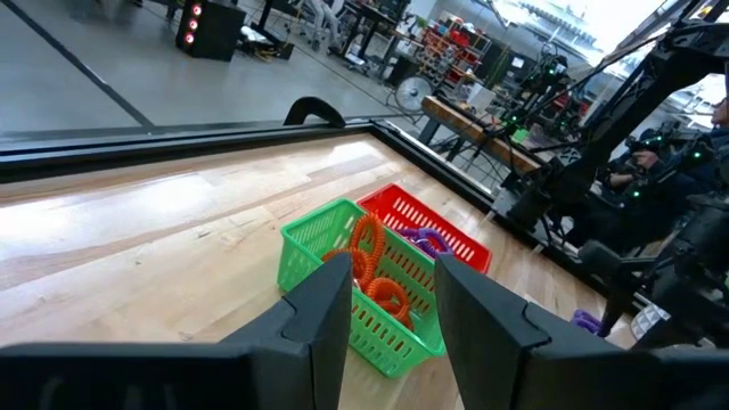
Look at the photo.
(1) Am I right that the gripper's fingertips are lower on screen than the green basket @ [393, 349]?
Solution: No.
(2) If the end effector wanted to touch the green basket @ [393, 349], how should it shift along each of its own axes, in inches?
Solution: The fingertips will meet the green basket @ [393, 349] after a gripper-frame move of 0.3 inches to the right, 5.3 inches down and 4.8 inches forward.
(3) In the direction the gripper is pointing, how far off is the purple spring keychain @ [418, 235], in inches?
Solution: Roughly 11.1 inches.
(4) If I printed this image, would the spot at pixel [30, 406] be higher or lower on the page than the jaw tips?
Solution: In the image, the spot at pixel [30, 406] appears lower than the jaw tips.
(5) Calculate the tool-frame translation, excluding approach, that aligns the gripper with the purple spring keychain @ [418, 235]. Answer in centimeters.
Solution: It's 4.6 centimeters to the right and 11.4 centimeters down in the gripper's frame.
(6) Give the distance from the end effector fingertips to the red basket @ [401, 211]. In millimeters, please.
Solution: 356 millimeters.
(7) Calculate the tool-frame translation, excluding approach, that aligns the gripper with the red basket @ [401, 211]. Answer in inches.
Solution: The alignment correction needed for the red basket @ [401, 211] in the gripper's frame is 1.2 inches to the right and 4.2 inches down.
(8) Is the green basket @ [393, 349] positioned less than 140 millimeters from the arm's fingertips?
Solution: No
